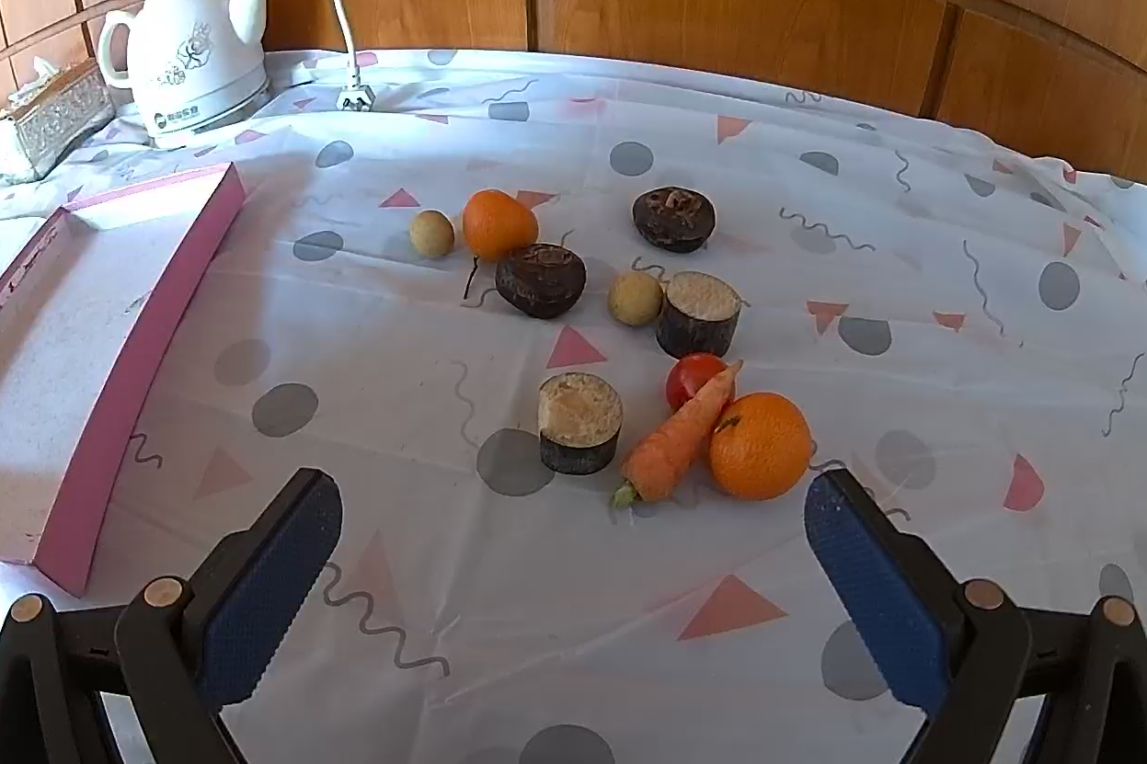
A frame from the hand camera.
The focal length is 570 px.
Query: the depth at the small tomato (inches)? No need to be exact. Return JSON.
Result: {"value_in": 9}
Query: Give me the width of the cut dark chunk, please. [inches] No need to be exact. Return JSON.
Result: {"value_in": 1}
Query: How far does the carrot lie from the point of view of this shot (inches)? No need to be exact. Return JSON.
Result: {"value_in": 8}
